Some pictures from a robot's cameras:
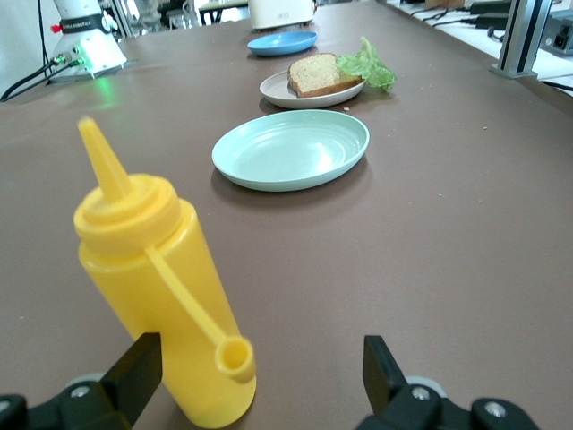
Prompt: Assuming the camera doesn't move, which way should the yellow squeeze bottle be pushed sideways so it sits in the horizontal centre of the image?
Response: Right.

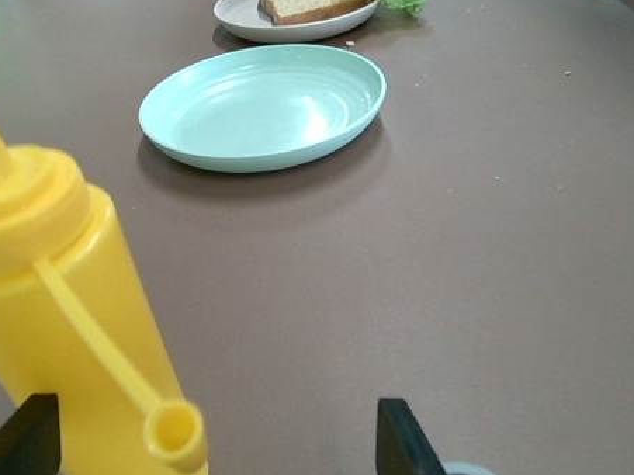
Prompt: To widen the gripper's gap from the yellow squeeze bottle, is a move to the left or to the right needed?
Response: Right.

